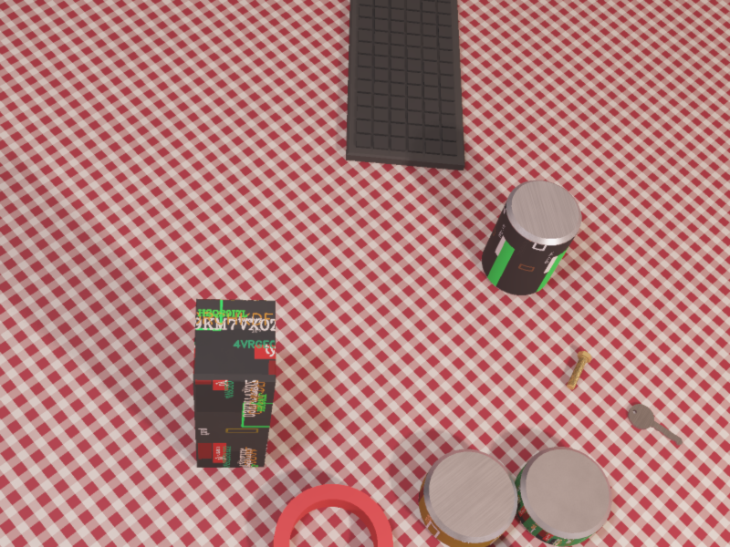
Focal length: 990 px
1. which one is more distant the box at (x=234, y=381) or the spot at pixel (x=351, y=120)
The spot at pixel (x=351, y=120) is the farther one.
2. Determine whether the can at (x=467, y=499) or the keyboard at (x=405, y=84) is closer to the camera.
Looks like the can.
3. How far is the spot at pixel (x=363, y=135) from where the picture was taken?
Depth: 1.075 metres.
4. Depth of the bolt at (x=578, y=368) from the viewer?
Looks like 0.978 metres.
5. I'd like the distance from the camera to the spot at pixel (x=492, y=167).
That's 1.099 metres.
